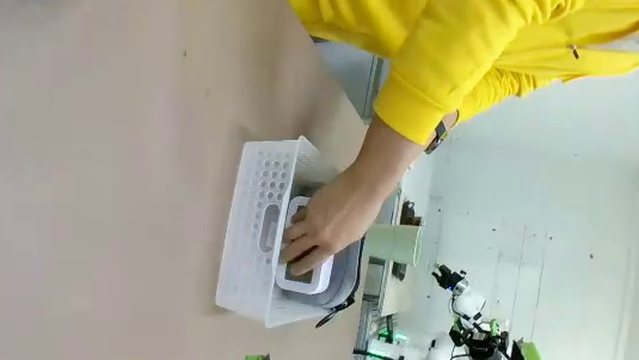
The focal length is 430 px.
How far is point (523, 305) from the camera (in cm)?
337.7
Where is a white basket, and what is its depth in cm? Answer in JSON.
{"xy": [275, 168], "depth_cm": 46.8}
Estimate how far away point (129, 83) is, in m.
0.301
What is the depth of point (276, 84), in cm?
54.0
